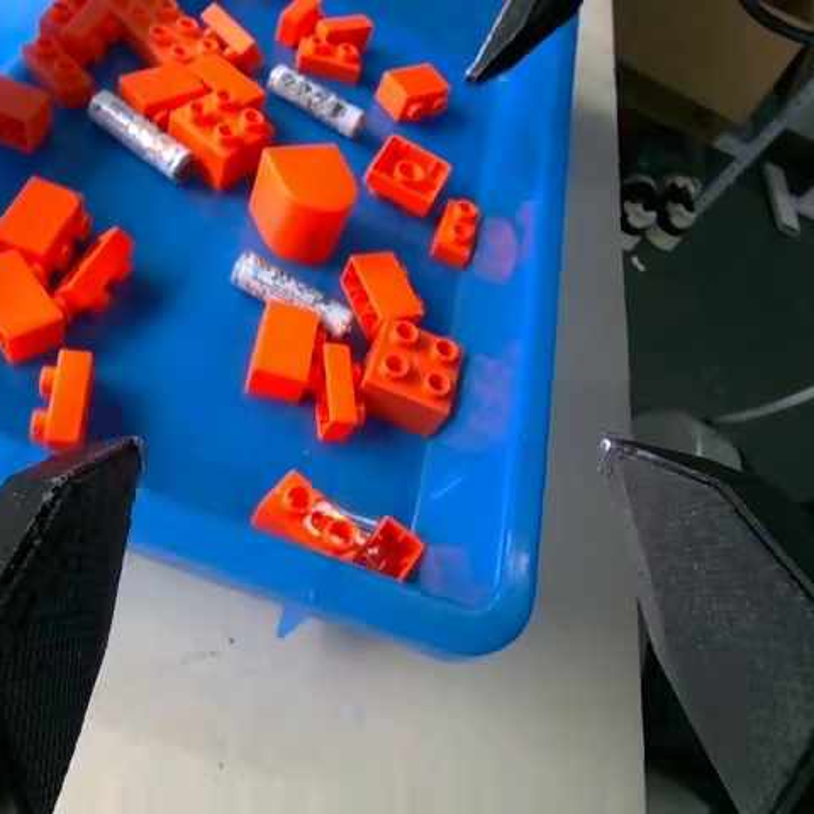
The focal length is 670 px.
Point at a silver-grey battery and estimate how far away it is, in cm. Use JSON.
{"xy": [114, 117], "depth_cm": 25.5}
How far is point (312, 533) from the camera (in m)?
0.188
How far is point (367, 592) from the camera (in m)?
0.147
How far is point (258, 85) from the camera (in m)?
0.301
